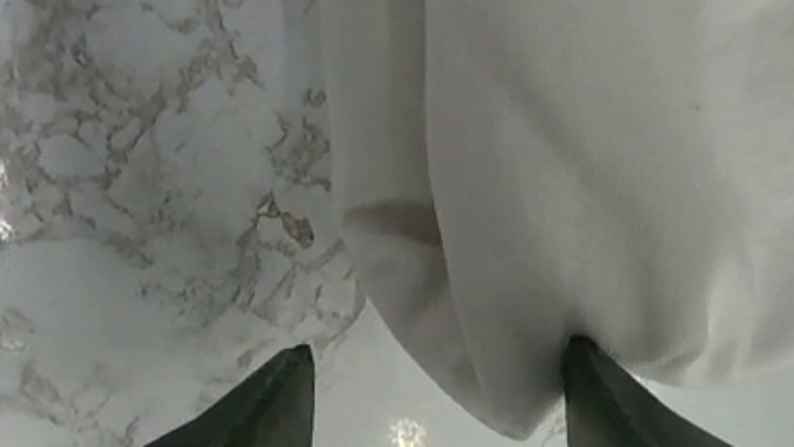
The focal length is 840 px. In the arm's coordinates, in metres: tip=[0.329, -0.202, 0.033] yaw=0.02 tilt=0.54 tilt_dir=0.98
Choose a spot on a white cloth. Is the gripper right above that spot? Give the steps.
White cloth: at (722, 54)
Spot straight below the gripper: (431, 356)
Error right in the image ≈ 0.048 m
Error up in the image ≈ 0.053 m
Image right, in the arm's axes = (cos(yaw), sin(yaw)) = (cos(0.02), sin(0.02)) = (1.000, 0.020)
Image up, in the arm's axes = (-sin(yaw), cos(yaw)) = (-0.020, 1.000)
Move = error right * image right + error up * image up = 0.048 * (1.000, 0.020) + 0.053 * (-0.020, 1.000) = (0.047, 0.054) m
Goal = tip + move = (0.329, -0.202) + (0.047, 0.054) = (0.376, -0.148) m
Distance to move = sqrt(0.047^2 + 0.054^2) = 0.072 m
Lined up (within 0.02 m)? 0.072 >= 0.02, so no
